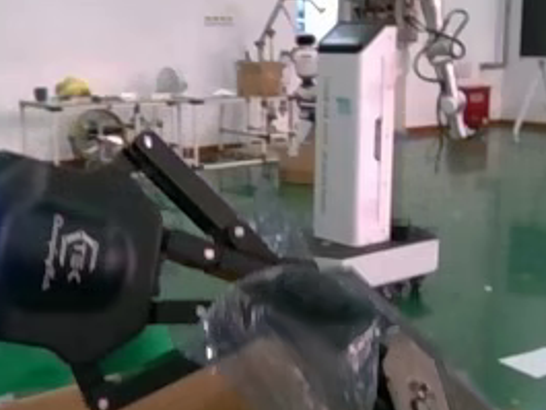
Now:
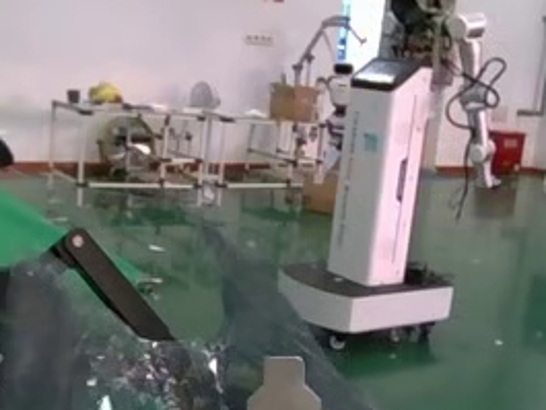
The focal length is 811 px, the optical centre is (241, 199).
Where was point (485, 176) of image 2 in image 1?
[458, 127]
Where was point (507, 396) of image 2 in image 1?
[502, 338]
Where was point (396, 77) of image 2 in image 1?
[362, 38]
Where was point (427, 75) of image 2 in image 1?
[392, 33]
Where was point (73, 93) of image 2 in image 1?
[40, 91]
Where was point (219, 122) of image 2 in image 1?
[188, 105]
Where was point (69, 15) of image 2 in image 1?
[26, 14]
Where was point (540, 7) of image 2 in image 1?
out of view
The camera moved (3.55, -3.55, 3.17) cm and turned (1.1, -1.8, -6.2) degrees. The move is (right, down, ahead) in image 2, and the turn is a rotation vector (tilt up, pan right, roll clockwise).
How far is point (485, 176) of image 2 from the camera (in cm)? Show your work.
In image 1: (458, 127)
Lens distortion: small
Corrected for the turn = (458, 127) rotated by (-1.1, 1.8, 6.2) degrees = (491, 167)
Parallax in y = 167 - 176 = -9 px, too small to triangulate
Estimated depth ≈ 348.8 cm
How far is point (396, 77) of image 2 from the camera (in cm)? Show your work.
In image 1: (362, 38)
Lens distortion: small
Corrected for the turn = (362, 38) rotated by (-1.1, 1.8, 6.2) degrees = (404, 69)
Parallax in x = 404 - 396 = 8 px, too small to triangulate
Estimated depth ≈ 328.8 cm
